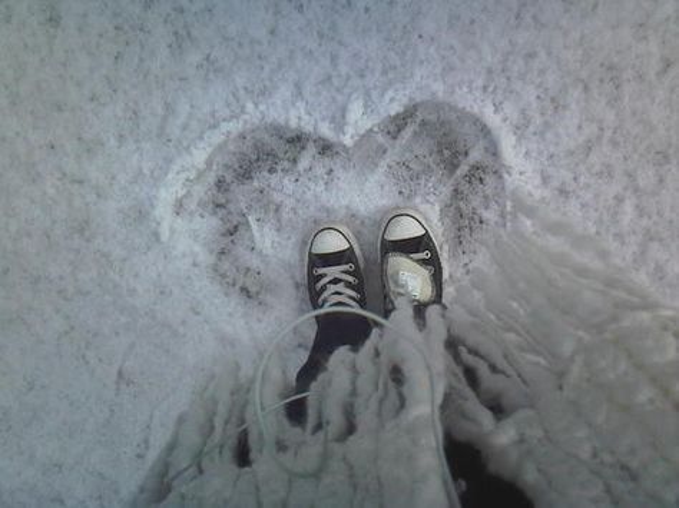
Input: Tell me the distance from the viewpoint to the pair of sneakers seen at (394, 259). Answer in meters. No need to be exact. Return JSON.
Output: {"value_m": 1.4}
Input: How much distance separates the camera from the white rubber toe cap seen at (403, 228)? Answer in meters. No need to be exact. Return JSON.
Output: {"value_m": 1.3}
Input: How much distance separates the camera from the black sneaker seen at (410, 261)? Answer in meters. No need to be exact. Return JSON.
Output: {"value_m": 1.3}
